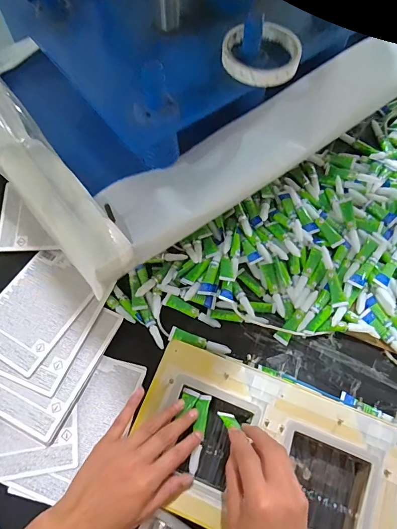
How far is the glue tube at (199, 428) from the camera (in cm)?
41.9
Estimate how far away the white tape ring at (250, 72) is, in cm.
43.3
